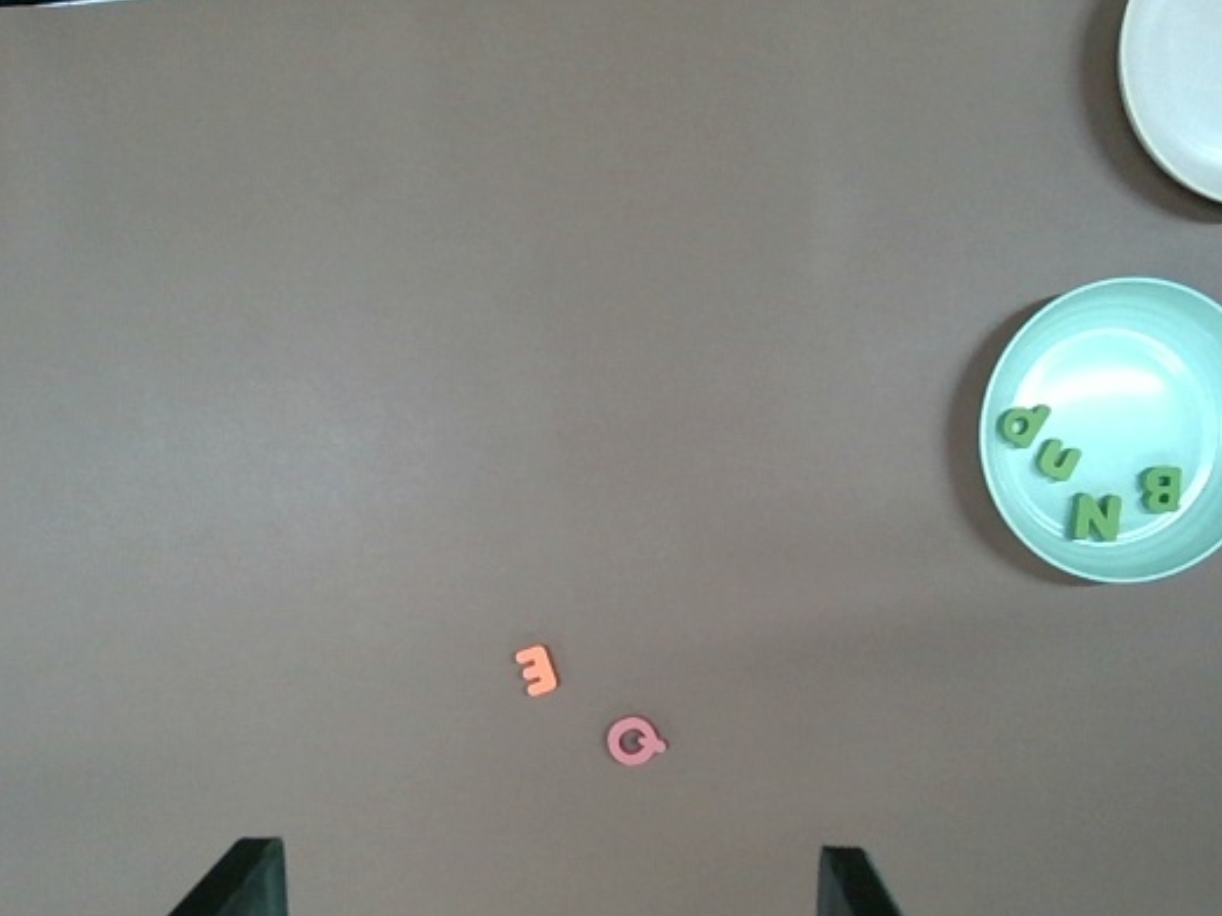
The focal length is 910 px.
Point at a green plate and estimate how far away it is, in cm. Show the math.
Position in the image: (1129, 410)
Endpoints: (1128, 279), (1128, 580)
Size in the image = 580 − 279 = 301 px
Physical size ≈ 19.7 cm
Distance from the camera = focal length × physical size ÷ size in the image = 910 × 19.7 ÷ 301 = 59.6 cm
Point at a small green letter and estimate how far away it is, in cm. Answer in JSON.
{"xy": [1019, 421], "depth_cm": 59.9}
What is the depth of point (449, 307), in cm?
59.6
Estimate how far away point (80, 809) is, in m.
0.617
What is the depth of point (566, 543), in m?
0.610
